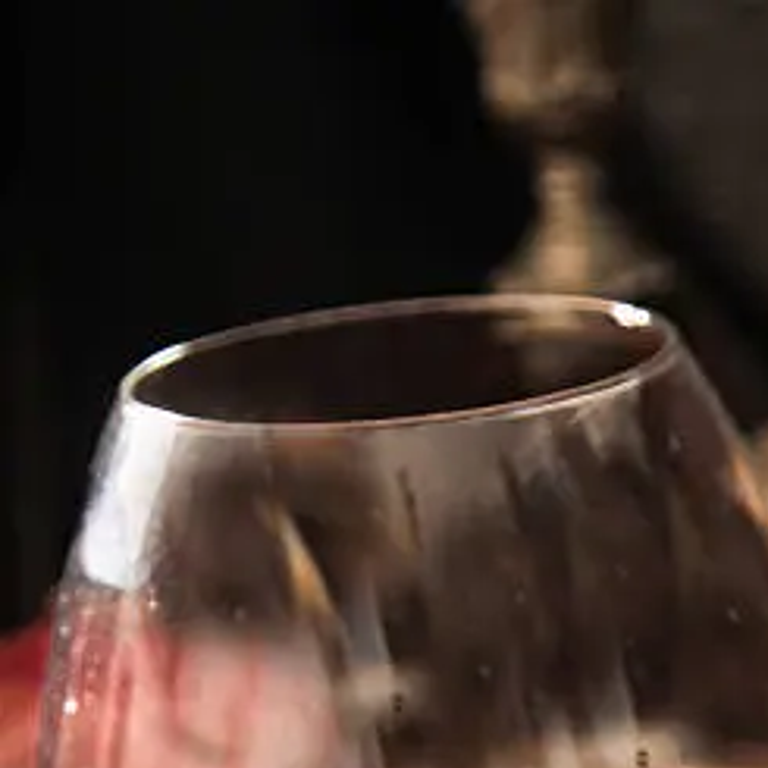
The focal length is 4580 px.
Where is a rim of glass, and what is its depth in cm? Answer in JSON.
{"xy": [409, 308], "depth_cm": 54.8}
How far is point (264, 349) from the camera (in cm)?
54.3
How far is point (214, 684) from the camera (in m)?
0.512
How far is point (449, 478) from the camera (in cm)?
50.5
